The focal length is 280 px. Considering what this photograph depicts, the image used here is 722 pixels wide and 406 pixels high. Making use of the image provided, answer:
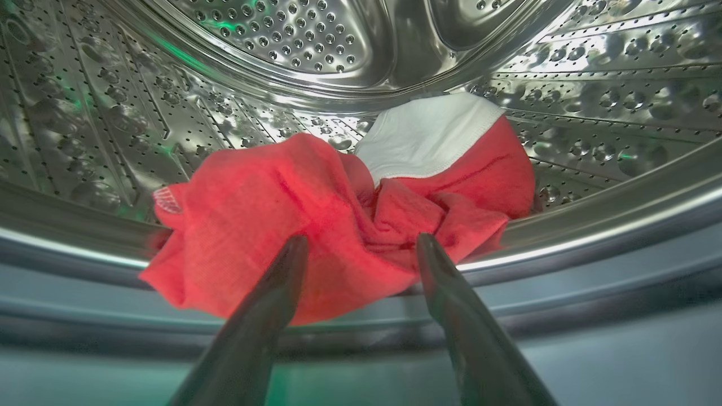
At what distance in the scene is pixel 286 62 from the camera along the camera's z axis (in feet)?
1.077

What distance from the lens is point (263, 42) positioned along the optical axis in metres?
0.318

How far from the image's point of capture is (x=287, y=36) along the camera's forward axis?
0.311m

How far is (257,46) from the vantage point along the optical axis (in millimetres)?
316
